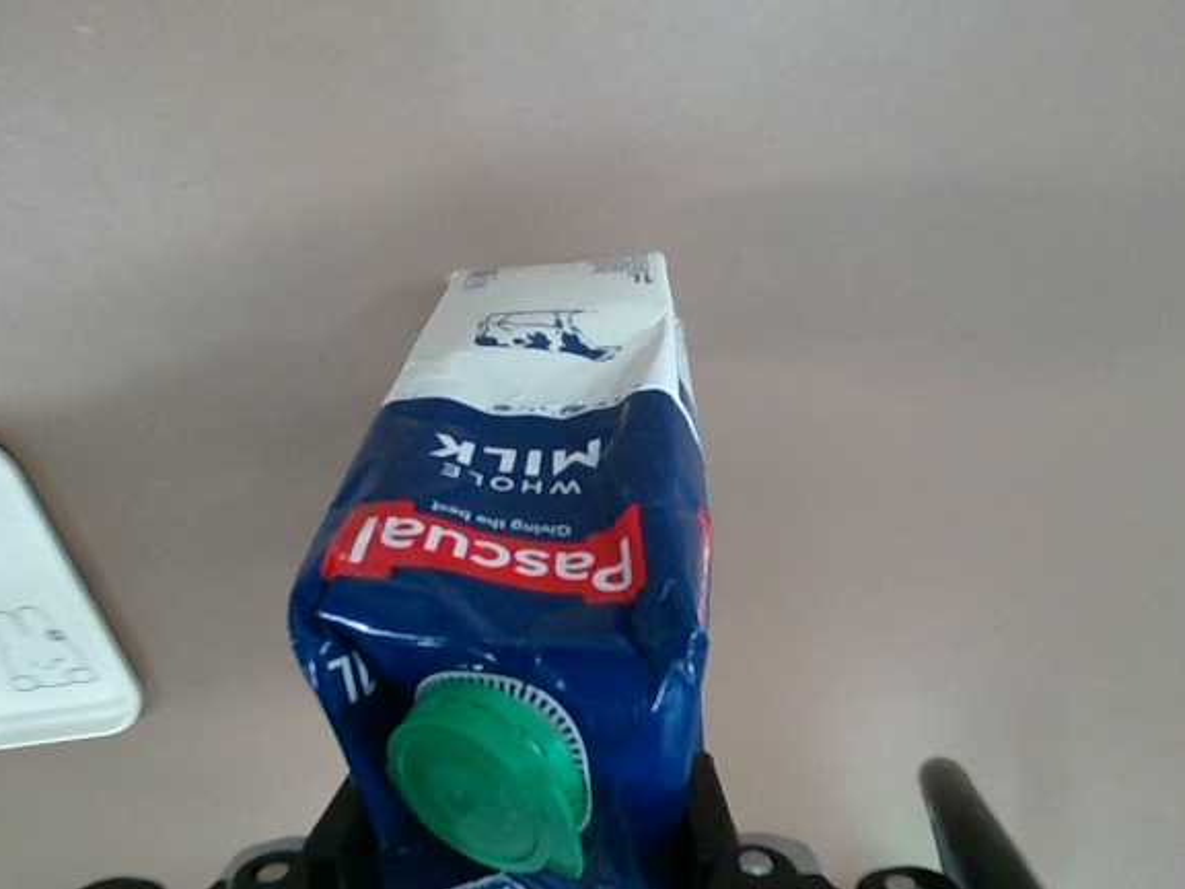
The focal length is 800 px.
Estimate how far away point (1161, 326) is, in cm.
38.8
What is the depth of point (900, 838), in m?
0.558
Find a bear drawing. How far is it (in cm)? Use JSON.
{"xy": [5, 618], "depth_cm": 48.9}
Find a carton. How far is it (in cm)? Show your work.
Position in the image: (519, 538)
Opposite edges: (291, 603), (708, 614)
Apparent span = √((708 - 291)² + (614 - 603)²) = 417 px
Physical span ≈ 6.8 cm
Distance = focal length · physical span / apparent span = 800 · 6.8 / 417 = 13.0 cm
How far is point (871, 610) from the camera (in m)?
0.471
